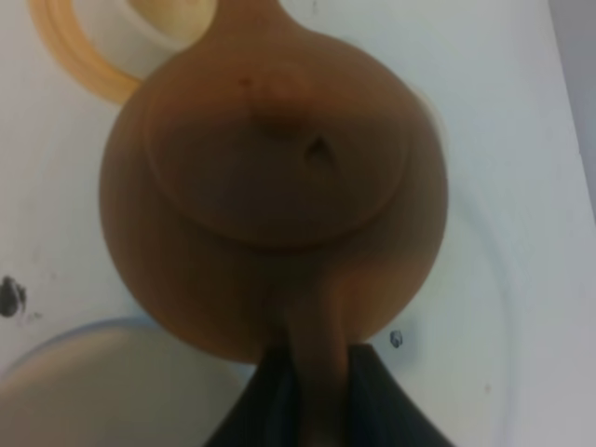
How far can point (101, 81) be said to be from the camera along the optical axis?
0.20 m

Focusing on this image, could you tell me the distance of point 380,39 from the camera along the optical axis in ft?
0.91

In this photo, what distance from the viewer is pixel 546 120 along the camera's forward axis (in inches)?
14.03

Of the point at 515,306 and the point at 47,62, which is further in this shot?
the point at 515,306

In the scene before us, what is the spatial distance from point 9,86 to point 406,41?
7.36 inches

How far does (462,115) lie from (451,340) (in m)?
0.12

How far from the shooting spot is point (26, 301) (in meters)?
0.18

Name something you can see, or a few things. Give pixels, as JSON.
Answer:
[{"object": "brown clay teapot", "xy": [270, 186]}]

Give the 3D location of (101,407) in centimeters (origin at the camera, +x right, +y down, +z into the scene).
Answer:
(-6.8, 6.2, 19.4)

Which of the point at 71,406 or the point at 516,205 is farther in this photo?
the point at 516,205

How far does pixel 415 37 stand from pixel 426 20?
1.4 cm

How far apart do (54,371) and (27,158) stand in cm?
6.9

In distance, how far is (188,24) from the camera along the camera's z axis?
213 mm

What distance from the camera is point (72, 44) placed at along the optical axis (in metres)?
0.19

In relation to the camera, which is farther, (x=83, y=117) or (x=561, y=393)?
(x=561, y=393)

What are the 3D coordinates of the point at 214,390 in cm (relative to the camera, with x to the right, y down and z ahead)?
(-3.3, 6.4, 21.8)

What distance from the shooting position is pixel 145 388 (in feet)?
0.66

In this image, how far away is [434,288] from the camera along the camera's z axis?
292mm
